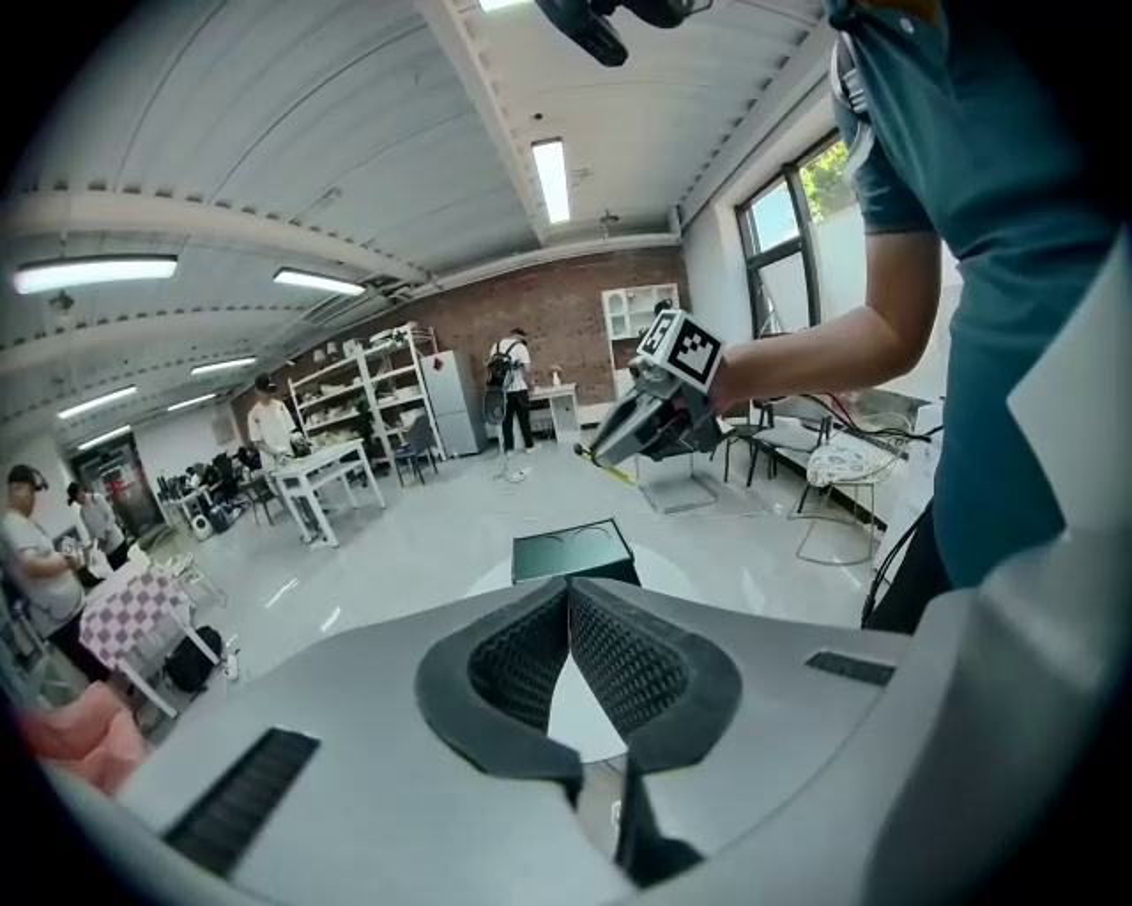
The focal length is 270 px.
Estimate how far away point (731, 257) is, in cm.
251.8
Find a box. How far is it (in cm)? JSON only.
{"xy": [570, 554], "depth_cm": 56.0}
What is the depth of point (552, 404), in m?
4.046
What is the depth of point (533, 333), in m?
4.088
